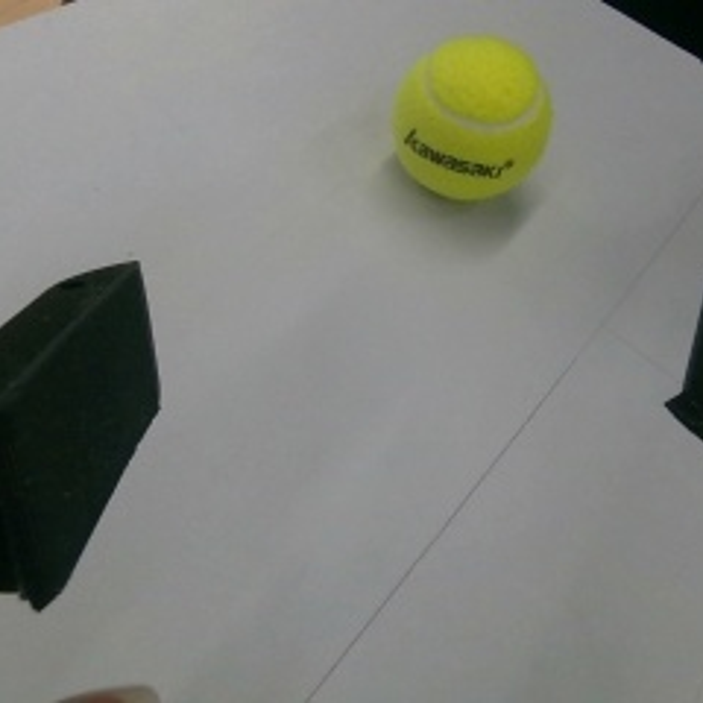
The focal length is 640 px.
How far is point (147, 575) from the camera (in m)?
0.18
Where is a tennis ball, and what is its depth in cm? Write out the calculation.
Position in the image: (473, 106)
Endpoints: (400, 154), (544, 82)
Span in pixels = √((544 − 400)² + (154 − 82)²) = 161 px
Physical span ≈ 6.4 cm
Distance from the camera = focal length × physical span / span in pixels = 640 × 6.4 / 161 = 25.4 cm
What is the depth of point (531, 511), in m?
0.22
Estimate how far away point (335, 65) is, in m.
0.33
